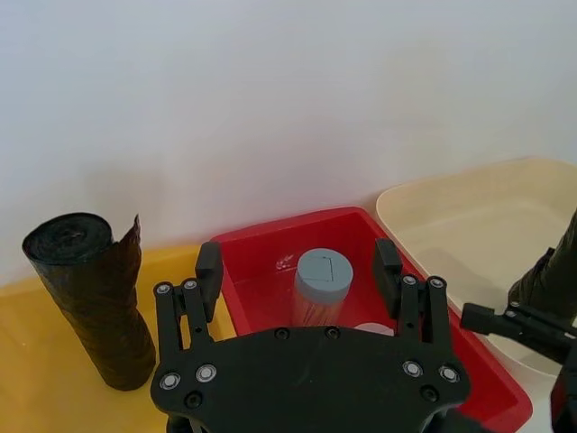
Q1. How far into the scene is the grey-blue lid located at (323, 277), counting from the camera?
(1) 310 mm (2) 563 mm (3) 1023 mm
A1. 1

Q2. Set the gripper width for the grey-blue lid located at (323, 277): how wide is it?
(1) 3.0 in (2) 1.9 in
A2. 2

